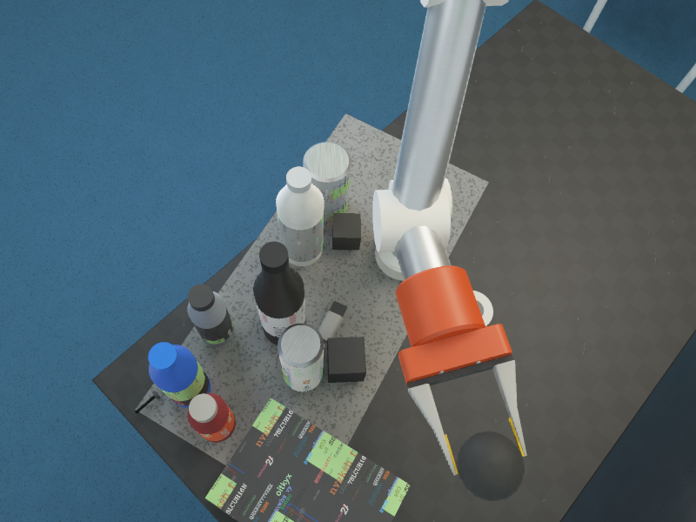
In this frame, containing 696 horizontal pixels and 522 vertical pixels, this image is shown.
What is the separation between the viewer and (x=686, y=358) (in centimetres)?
130.6

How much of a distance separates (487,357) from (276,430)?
0.32 meters

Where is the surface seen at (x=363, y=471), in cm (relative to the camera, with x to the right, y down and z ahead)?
(1.8, 25.6, 71.1)

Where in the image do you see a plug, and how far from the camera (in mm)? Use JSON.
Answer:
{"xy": [332, 321], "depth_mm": 809}

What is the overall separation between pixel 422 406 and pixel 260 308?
254mm

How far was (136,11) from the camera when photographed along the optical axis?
2135 millimetres

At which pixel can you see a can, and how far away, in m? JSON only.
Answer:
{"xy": [301, 356], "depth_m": 0.664}

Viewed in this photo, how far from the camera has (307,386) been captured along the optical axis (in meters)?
0.75

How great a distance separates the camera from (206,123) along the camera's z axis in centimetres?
194.3

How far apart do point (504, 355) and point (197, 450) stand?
1.397ft

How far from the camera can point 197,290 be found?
0.69 meters

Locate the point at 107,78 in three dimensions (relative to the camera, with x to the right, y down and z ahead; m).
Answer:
(-0.821, -0.622, 2.000)

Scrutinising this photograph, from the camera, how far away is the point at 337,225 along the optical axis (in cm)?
84.3

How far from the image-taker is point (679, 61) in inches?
85.30

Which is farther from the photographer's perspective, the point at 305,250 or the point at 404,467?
the point at 305,250

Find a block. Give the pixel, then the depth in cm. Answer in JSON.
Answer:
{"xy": [346, 231], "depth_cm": 84.0}

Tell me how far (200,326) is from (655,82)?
891 mm

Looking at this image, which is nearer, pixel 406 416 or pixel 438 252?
pixel 438 252

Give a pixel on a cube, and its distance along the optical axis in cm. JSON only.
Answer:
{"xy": [346, 359], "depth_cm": 75.3}

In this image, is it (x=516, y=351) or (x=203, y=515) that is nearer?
(x=516, y=351)

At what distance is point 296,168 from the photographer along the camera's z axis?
2.308 feet
